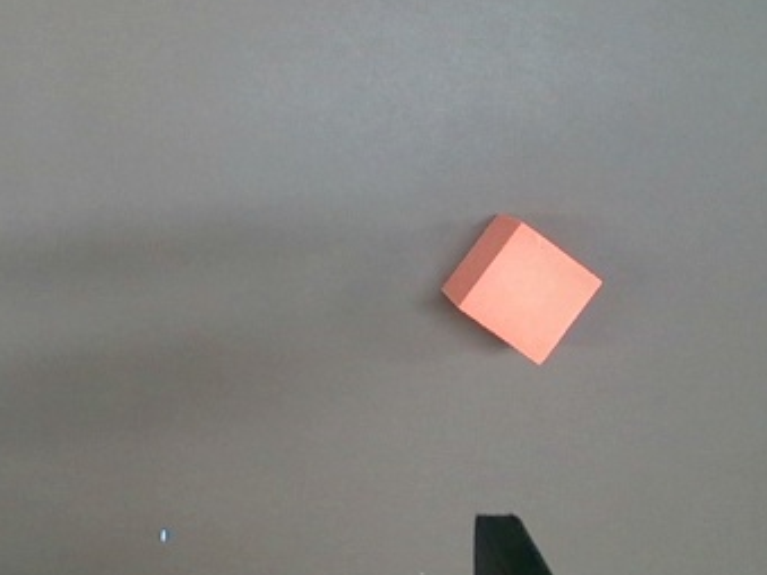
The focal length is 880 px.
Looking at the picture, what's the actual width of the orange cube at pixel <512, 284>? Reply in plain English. The estimated width of the orange cube at pixel <512, 284> is 0.073 m.
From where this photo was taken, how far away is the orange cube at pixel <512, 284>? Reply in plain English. The orange cube at pixel <512, 284> sits 0.503 m from the camera.
